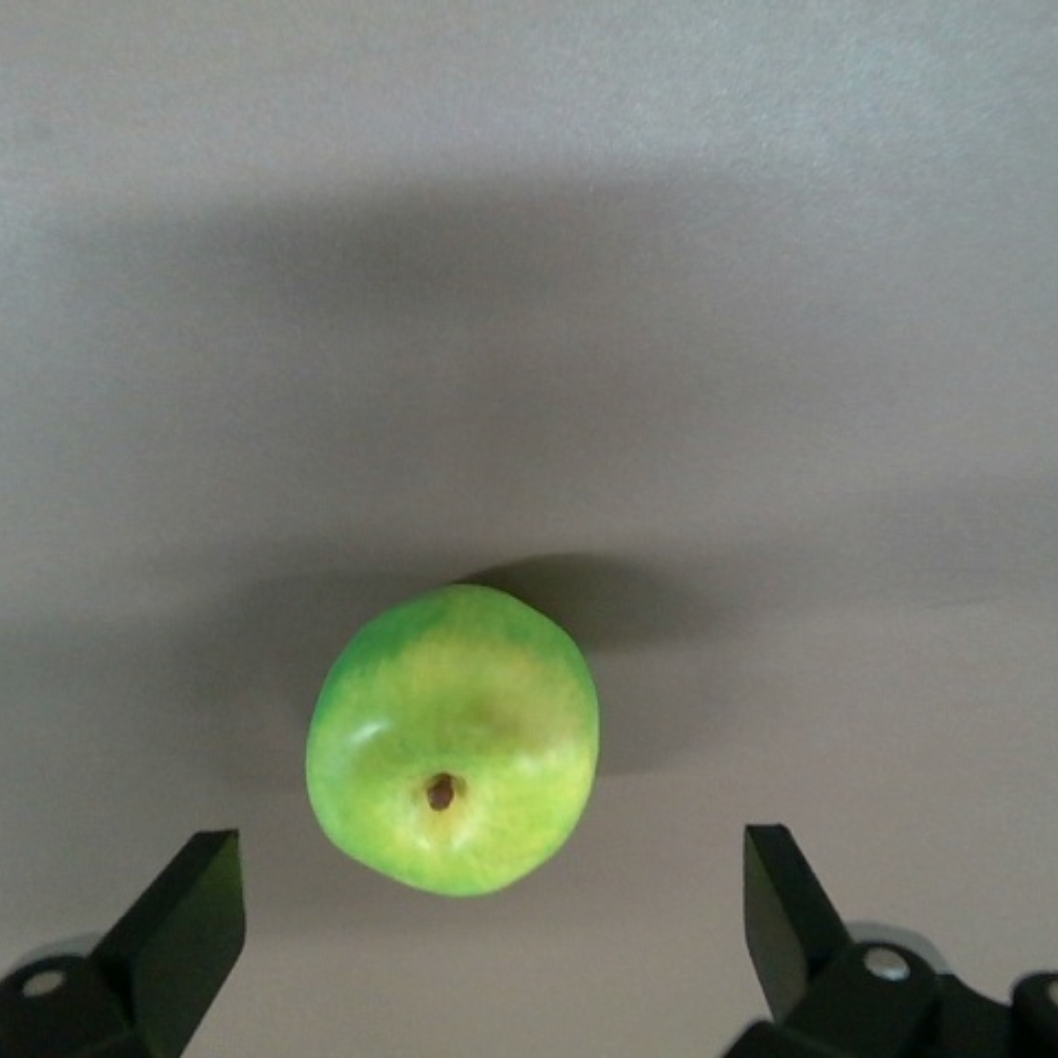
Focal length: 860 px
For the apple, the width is 7.5cm.
